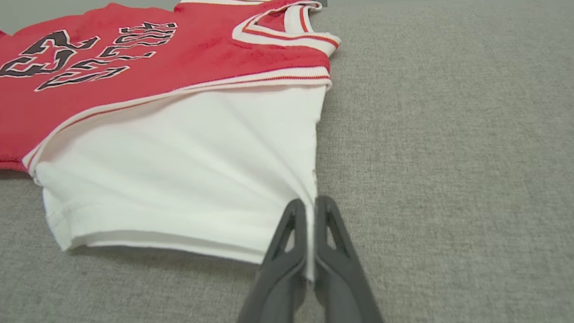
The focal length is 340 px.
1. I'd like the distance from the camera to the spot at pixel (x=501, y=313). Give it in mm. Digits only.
105
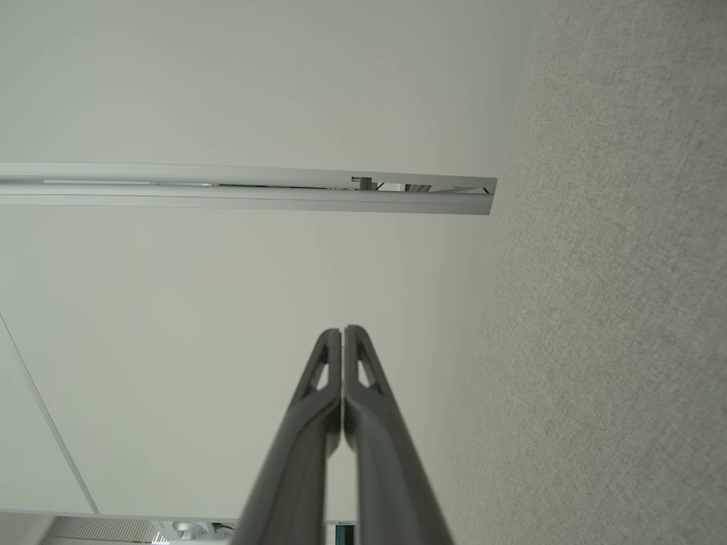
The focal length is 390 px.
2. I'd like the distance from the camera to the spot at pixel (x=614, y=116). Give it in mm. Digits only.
211
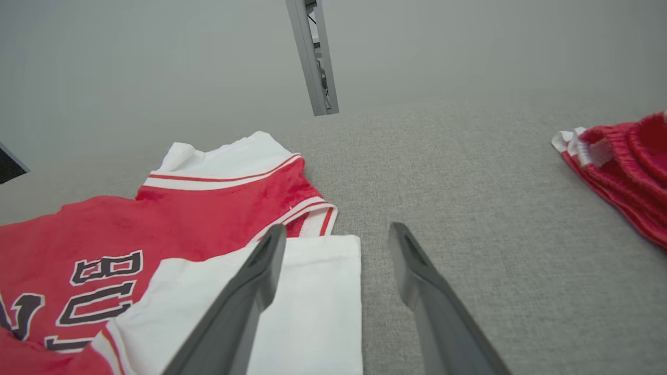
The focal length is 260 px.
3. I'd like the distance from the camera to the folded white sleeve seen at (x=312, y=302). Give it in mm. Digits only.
149
